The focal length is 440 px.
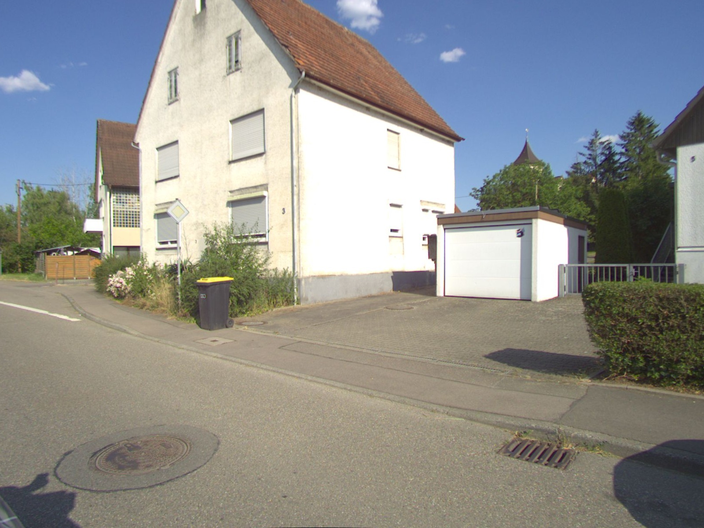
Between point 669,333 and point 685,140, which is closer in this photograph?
point 669,333

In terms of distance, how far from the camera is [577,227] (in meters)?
15.6

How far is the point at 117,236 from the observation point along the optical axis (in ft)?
98.3

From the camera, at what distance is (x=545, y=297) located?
41.3ft

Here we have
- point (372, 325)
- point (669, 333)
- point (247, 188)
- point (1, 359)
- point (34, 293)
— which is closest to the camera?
point (669, 333)

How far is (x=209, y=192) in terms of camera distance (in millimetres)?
15468

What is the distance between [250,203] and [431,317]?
7047 millimetres

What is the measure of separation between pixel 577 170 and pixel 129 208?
70.1m

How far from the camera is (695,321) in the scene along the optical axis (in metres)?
4.59

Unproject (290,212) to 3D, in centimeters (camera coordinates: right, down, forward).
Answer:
(-184, -148, 1289)

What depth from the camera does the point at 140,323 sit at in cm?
1067

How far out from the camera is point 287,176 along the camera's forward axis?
13.0 m

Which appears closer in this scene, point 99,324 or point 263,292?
point 99,324

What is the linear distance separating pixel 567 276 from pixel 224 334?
10.2m

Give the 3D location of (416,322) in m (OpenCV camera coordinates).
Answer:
(1.42, 1.25, 9.85)

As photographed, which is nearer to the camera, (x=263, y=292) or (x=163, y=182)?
(x=263, y=292)

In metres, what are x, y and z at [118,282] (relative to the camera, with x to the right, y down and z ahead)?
(-8.07, 0.63, 14.65)

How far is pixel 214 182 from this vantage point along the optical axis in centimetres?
1526

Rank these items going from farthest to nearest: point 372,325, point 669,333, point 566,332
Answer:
point 372,325
point 566,332
point 669,333

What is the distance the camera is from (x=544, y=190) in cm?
6582

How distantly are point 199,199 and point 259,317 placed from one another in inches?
267

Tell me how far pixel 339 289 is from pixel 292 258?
1.99 metres

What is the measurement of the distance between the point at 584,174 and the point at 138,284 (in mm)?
77412
